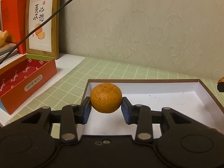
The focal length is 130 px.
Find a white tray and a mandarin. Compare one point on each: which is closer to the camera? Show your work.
White tray: at (214, 99), depth ≈ 24.3 cm
Mandarin: at (106, 98), depth ≈ 13.6 cm
Depths: 13.6 < 24.3
Closer: mandarin
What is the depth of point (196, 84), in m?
0.320
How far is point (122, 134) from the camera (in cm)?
23.0
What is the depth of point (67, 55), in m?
0.587
